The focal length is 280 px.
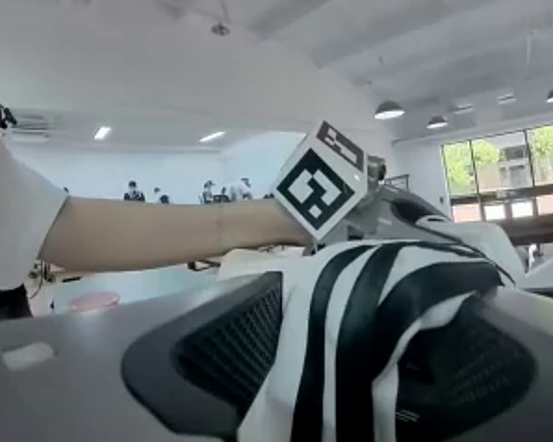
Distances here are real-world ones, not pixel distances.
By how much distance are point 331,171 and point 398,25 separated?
15.542ft

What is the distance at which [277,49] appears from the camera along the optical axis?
4.291m

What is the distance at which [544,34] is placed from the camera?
2.607 m

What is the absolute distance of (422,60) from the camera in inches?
165.24

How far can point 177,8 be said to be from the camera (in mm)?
3169

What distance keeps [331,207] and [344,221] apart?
1.9cm

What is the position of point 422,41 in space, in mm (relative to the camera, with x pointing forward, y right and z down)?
(3681, 2391, -3012)

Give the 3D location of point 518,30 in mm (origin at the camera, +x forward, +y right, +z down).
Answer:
(2796, 3949, -3033)

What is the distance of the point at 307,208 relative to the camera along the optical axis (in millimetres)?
246

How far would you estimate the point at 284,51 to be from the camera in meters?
4.375

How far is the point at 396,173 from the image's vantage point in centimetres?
711.5

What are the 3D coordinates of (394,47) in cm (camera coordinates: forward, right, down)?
(396.5, 196.0, -299.9)

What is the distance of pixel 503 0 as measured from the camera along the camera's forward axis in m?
2.281

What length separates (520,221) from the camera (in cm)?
68.4
